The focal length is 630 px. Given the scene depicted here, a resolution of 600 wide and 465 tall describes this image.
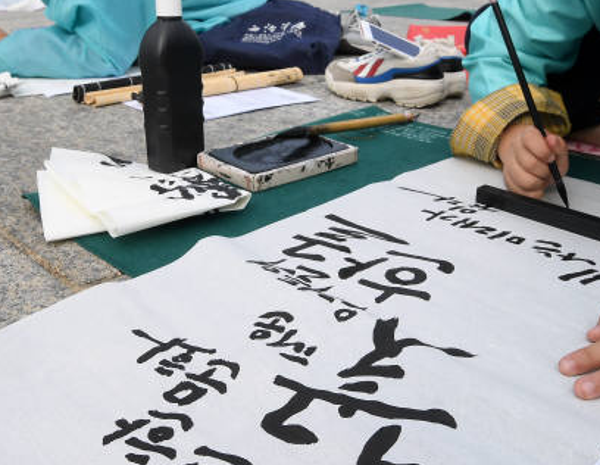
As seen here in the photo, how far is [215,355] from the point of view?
0.66m

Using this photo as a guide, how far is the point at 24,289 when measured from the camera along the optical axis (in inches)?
32.5

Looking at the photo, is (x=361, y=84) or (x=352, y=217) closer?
(x=352, y=217)

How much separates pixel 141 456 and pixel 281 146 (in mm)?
787

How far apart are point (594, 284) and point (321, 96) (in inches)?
48.4

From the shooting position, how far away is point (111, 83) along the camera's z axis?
1812mm

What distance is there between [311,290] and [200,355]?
176mm

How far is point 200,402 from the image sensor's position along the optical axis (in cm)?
60

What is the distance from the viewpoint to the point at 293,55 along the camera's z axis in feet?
6.90

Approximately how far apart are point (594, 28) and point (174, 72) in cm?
83

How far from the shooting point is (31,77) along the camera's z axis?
2.00 m

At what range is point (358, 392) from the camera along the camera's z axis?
2.00 feet

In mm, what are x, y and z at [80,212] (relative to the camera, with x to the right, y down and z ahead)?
(-335, -32, 979)

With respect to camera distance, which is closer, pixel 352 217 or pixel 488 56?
pixel 352 217

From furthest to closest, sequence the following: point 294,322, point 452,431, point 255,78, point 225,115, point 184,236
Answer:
point 255,78
point 225,115
point 184,236
point 294,322
point 452,431

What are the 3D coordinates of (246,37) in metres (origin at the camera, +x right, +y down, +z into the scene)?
(-0.18, -0.65, 2.09)

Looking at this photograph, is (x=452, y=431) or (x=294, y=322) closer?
(x=452, y=431)

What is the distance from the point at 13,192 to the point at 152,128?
286 millimetres

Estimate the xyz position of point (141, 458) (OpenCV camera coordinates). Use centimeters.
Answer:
(-13, 18, 54)

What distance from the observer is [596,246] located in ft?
2.95

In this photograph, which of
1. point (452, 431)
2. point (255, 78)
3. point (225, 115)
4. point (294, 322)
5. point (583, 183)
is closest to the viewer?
point (452, 431)

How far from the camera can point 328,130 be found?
1.42 metres

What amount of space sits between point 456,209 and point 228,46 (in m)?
1.29
